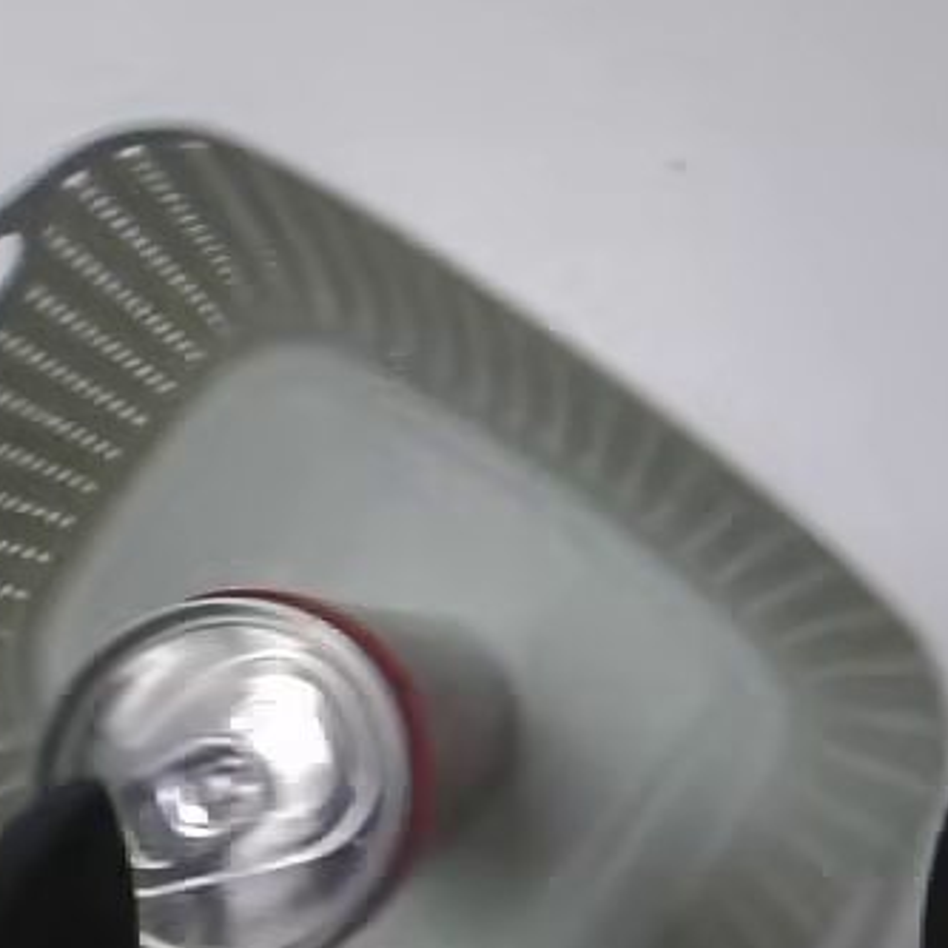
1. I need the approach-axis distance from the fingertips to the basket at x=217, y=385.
24.9 centimeters
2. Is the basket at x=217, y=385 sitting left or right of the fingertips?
Left
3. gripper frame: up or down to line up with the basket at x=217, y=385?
Down
